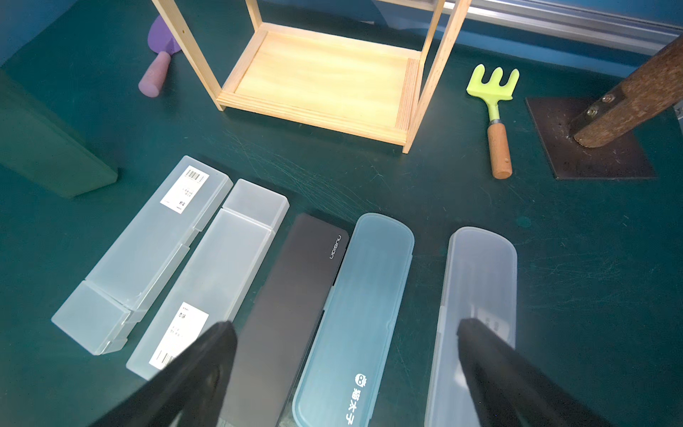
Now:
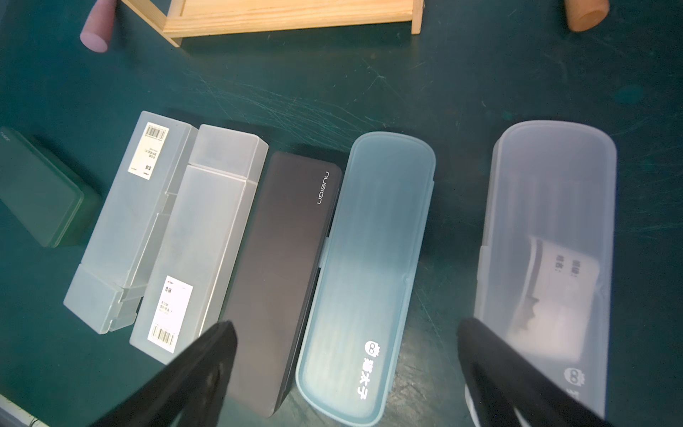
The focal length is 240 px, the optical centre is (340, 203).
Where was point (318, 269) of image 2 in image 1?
[322, 311]
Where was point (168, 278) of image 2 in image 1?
[183, 304]
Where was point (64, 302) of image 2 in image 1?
[52, 318]
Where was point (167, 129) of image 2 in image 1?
[206, 175]
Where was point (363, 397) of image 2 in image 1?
[350, 423]
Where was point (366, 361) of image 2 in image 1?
[355, 391]
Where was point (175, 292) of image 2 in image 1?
[189, 318]
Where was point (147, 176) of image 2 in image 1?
[180, 210]
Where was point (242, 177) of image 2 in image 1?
[267, 226]
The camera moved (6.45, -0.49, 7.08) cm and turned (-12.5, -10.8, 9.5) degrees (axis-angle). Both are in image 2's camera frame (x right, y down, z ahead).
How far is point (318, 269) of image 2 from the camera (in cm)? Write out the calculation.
Same point in image 1: (322, 311)
Lens distortion: small
Without the rotation = (322, 311) rotated by (12.5, 10.8, -9.5) degrees = (380, 251)
Shift in x = 380 - 318 = 62 px
Pixels from centre = 380 - 340 = 40 px
Depth = (focal length * move right - pixels from centre * move ahead) / shift = (240 * 6.45 - 40 * 7.08) / 62 = (1548 - 283.2) / 62 = 1264.8 / 62 = 20.4 cm
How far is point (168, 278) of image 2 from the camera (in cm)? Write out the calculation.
Same point in image 1: (183, 304)
Lens distortion: small
Without the rotation = (183, 304) rotated by (12.5, 10.8, -9.5) degrees = (260, 258)
Shift in x = 260 - 168 = 92 px
Pixels from centre = 260 - 340 = -80 px
Depth = (focal length * move right - pixels from centre * move ahead) / shift = (240 * 6.45 - (-80) * 7.08) / 92 = (1548 - (-566.4)) / 92 = 2114.4 / 92 = 23.0 cm
